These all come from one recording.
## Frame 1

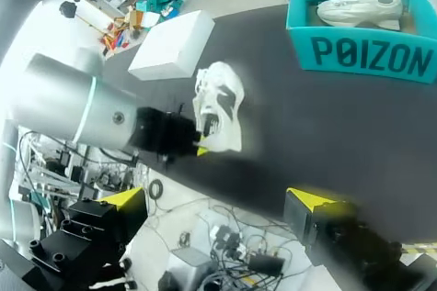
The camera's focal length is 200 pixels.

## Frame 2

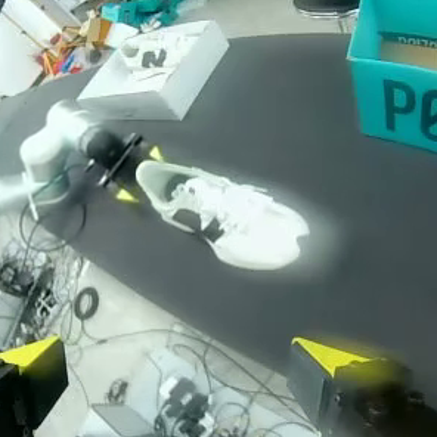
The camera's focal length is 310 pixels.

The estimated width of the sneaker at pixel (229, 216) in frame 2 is 9.4 centimeters.
